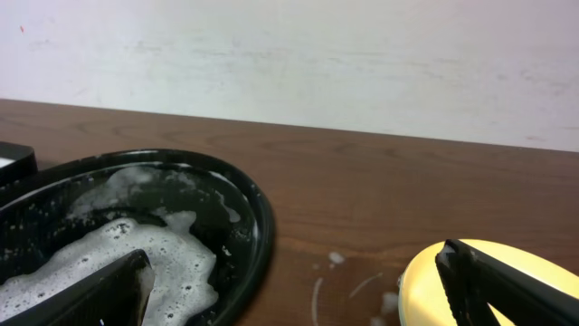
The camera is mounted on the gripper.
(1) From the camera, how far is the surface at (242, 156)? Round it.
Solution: 0.50 meters
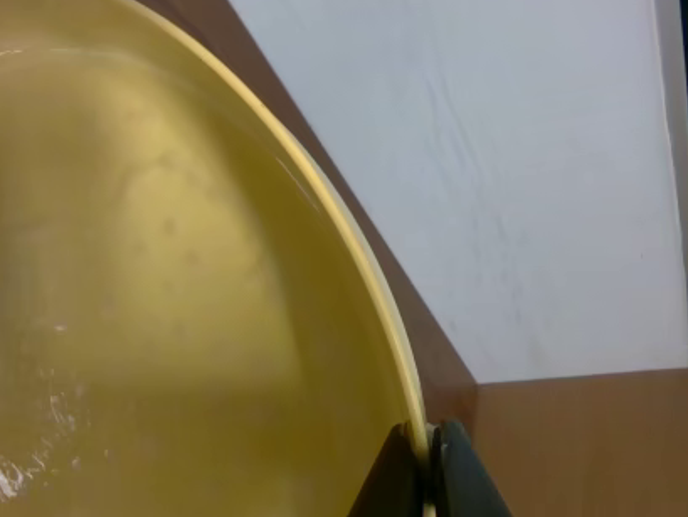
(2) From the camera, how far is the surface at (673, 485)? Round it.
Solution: 0.69 meters
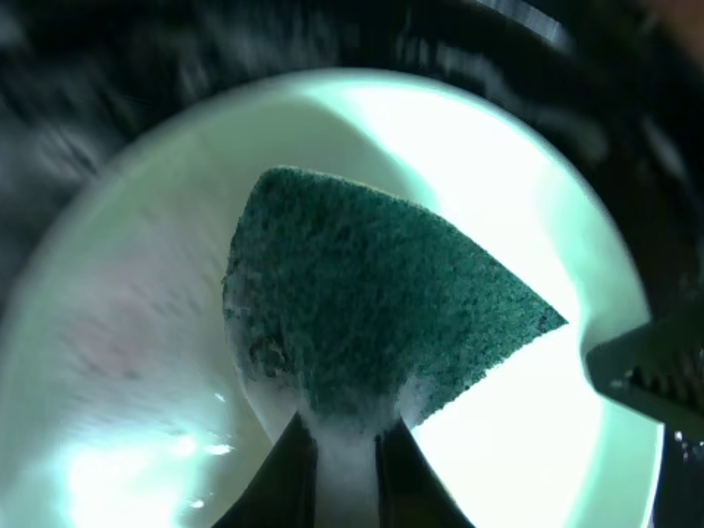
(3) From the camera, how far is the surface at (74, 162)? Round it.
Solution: 0.12 meters
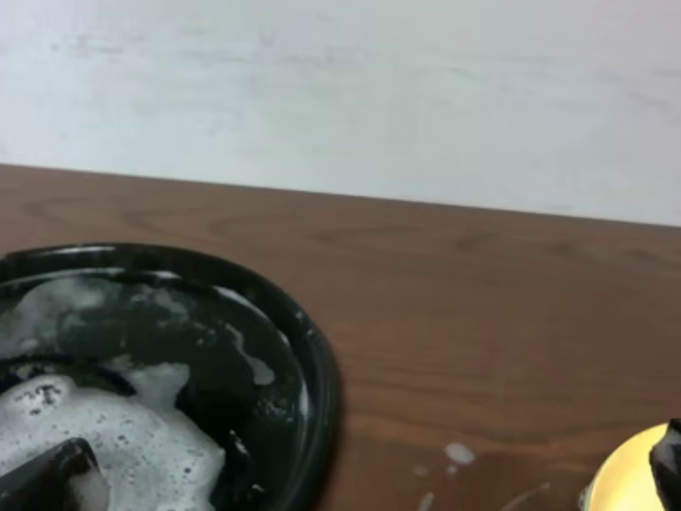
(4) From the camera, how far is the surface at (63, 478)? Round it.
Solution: 0.09 meters
